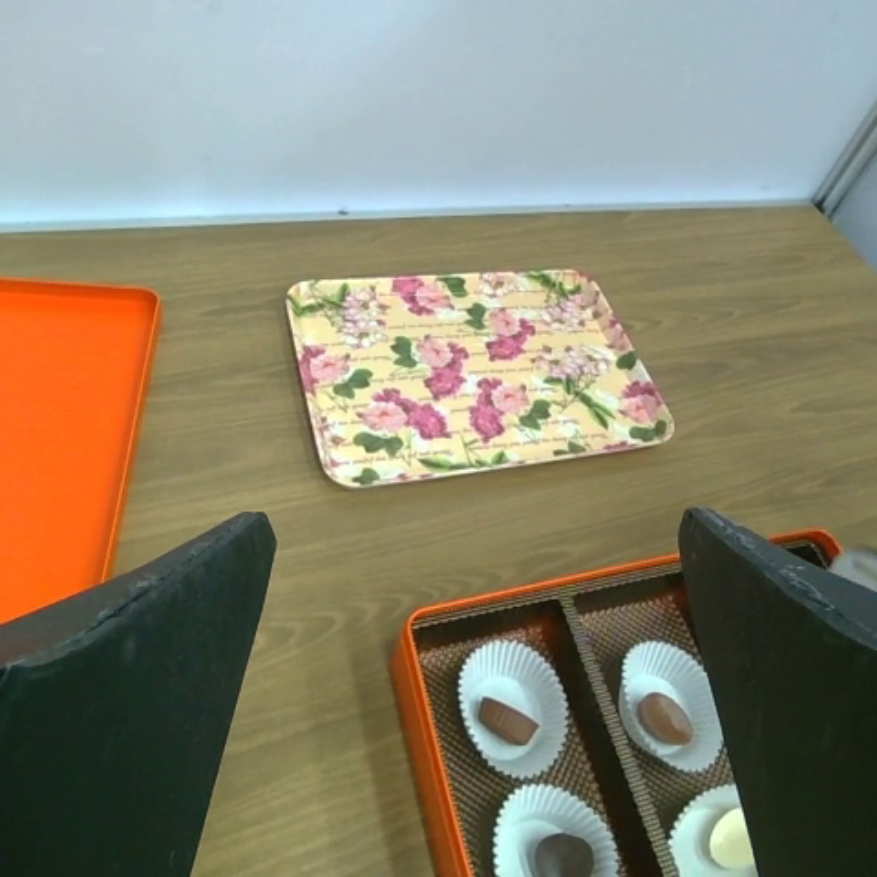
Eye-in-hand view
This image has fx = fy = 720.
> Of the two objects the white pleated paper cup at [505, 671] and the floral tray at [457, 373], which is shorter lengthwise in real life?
white pleated paper cup
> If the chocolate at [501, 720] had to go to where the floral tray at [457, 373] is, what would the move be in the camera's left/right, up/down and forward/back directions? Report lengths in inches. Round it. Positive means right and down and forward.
[-1, -9, 7]
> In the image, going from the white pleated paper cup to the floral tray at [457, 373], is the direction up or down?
up
